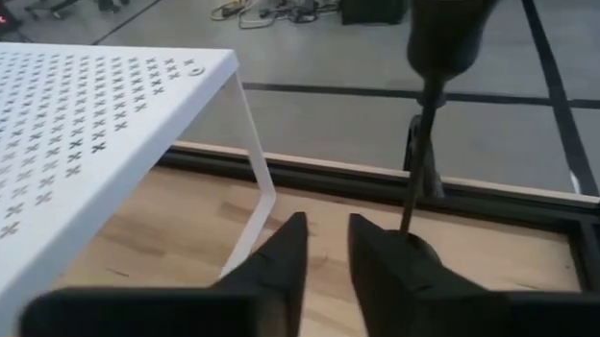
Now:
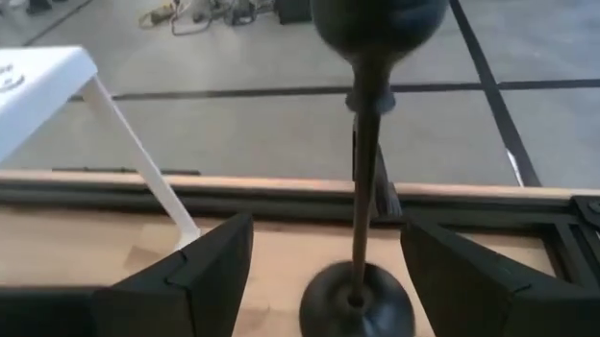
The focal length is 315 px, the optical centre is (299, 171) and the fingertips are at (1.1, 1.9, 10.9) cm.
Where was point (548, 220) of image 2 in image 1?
[574, 218]
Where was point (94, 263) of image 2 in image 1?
[193, 210]
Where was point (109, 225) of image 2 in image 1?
[204, 184]
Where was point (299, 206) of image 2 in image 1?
[359, 184]
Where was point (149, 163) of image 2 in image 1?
[256, 138]
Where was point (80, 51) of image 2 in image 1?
[232, 53]
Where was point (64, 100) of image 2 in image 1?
[218, 89]
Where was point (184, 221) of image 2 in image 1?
[266, 186]
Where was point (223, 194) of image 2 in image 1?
[299, 169]
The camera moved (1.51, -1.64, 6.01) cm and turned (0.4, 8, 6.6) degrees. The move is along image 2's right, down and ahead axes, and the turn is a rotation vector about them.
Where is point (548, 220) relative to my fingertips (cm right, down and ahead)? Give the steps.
Same point in image 1: (574, 218)
Lens distortion: small
Without the rotation = (574, 218) rotated by (-0.4, -8, -6.6) degrees = (508, 189)
Shift in x = 508 - 548 = -40 px
Pixels from centre = 508 - 299 = 209 px
Depth = (focal length * move right - pixels from centre * move ahead) / shift = (315 * 1.51 - 209 * 6.01) / (-40) = (475.65 - 1256.09) / (-40) = -780.44 / (-40) = 19.5 cm
Right of the camera ≈ 15.6 cm
Down from the camera ≈ 3.1 cm
Offset = (right, down, depth) - fingertips = (15.6, 3.1, 19.5) - (1.1, 1.9, 10.9) = (14.5, 1.2, 8.6) cm
Between the fingers? no
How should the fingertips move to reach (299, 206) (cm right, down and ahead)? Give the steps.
Same point in image 1: (359, 184)
Lens distortion: small
Without the rotation = (359, 184) rotated by (-0.4, -8, -6.6) degrees = (316, 182)
Shift in y = 182 - 206 = -24 px
Pixels from centre = 182 - 171 = 11 px
Depth = (focal length * move down - pixels from centre * move ahead) / shift = (315 * (-1.64) - 11 * 6.01) / (-24) = (-516.6 - 66.11) / (-24) = -582.71 / (-24) = 24.3 cm
Right of the camera = (x - centre x) * depth / focal length = (299 - 299) * 24.3 / 315 = 0.0 cm
Down from the camera = (y - centre y) * depth / focal length = (206 - 171) * 24.3 / 315 = 2.7 cm
Offset = (right, down, depth) - fingertips = (0.0, 2.7, 24.3) - (1.1, 1.9, 10.9) = (-1.1, 0.8, 13.4) cm
Between the fingers? no
